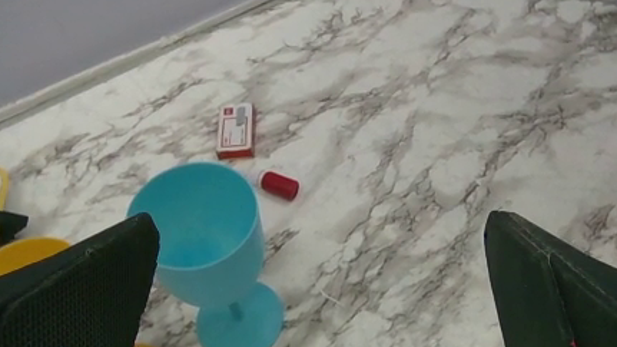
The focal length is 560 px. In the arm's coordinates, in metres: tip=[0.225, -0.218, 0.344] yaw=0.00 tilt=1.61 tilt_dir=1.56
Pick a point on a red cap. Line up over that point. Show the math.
Red cap: at (278, 184)
Where the gripper would land: below the image
Error right in the image ~ -0.071 m
Error up in the image ~ 0.264 m
Image right, in the arm's axes = (cos(yaw), sin(yaw)) = (cos(0.00), sin(0.00)) = (1.000, 0.000)
Image up, in the arm's axes = (-sin(yaw), cos(yaw)) = (0.000, 1.000)
Move = error right * image right + error up * image up = -0.071 * (1.000, 0.000) + 0.264 * (0.000, 1.000) = (-0.071, 0.264) m
New position = tip + move = (0.225, -0.218) + (-0.071, 0.264) = (0.154, 0.046) m
Length of the move = sqrt((-0.071)**2 + 0.264**2) = 0.273 m
Lined up already (within 0.02 m)? 0.273 >= 0.02, so no
